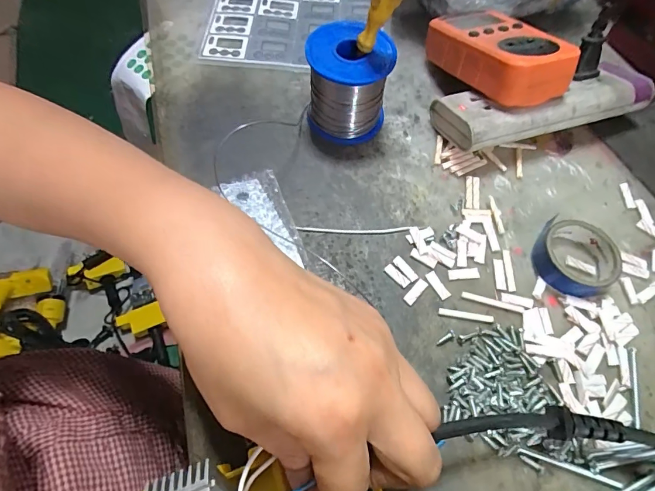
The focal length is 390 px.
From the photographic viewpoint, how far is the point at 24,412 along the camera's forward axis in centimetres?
31.2

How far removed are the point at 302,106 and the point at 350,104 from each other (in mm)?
62

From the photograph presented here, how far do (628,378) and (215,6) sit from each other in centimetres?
46.6

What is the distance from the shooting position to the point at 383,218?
0.29m

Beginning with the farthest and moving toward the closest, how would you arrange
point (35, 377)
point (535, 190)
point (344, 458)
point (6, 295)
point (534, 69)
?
point (6, 295)
point (35, 377)
point (535, 190)
point (534, 69)
point (344, 458)

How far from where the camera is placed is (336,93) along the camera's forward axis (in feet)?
0.93

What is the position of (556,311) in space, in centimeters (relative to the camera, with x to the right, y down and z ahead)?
(15.7, 4.5, 25.7)

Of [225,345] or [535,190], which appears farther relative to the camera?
[535,190]

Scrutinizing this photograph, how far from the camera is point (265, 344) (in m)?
0.14

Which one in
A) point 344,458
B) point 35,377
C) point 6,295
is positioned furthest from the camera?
point 6,295

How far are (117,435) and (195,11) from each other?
396mm

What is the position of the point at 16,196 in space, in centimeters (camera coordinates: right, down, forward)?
(-15.5, -2.4, 19.8)

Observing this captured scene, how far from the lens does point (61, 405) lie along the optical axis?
0.32 meters

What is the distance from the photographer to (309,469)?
0.17 metres

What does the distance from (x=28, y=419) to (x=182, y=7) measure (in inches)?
15.49

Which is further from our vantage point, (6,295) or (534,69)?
(6,295)

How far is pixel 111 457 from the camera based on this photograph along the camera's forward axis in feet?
1.01

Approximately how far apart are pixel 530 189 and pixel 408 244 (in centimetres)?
11.6

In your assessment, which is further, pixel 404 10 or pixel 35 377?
pixel 404 10

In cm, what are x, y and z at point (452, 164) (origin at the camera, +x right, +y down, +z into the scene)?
(10.3, -6.6, 31.3)

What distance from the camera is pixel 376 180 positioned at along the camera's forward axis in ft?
1.00

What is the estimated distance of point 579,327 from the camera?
0.25 meters
